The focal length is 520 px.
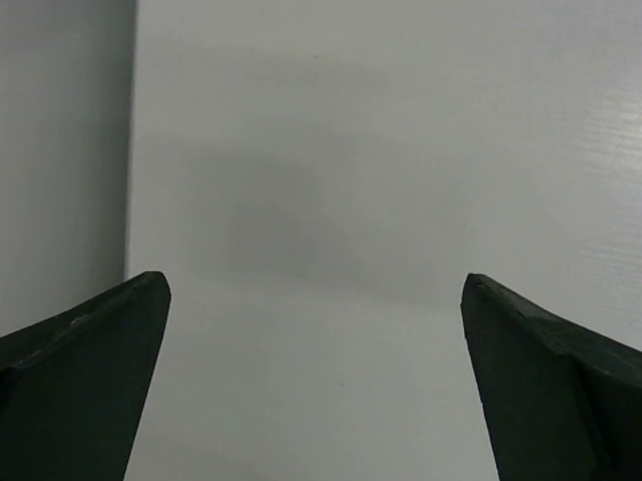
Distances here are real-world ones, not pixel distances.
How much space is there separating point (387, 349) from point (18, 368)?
10.41 inches

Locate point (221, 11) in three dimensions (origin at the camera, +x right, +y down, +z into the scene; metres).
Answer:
(-0.062, -0.143, 0.322)

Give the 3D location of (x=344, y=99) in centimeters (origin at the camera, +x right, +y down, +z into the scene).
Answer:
(1.4, -8.3, 30.5)

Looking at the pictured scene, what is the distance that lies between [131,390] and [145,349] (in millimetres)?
12

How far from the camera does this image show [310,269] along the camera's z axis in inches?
13.17

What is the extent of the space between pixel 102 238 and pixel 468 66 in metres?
0.317

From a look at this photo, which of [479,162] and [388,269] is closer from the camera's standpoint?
[479,162]

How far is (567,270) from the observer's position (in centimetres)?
28.0

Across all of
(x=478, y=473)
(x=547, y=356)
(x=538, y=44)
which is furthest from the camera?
(x=478, y=473)

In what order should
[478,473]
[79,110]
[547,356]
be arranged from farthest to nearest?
[79,110] → [478,473] → [547,356]

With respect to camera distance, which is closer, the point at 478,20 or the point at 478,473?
the point at 478,20

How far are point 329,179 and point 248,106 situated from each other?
0.071m

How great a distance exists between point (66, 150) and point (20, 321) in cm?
14.0

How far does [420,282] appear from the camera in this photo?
1.020 feet

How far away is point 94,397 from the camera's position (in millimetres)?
107

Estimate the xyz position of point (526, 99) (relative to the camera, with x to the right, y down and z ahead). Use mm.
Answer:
(108, -74, 270)

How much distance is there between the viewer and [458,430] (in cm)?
32.1

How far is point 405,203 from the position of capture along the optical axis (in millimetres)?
305

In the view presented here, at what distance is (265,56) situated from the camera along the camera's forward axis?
317 millimetres

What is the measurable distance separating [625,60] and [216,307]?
11.26 inches

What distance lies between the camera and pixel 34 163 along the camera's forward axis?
1.281ft

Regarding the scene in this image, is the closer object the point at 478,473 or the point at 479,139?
the point at 479,139

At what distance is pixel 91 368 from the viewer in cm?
10.6
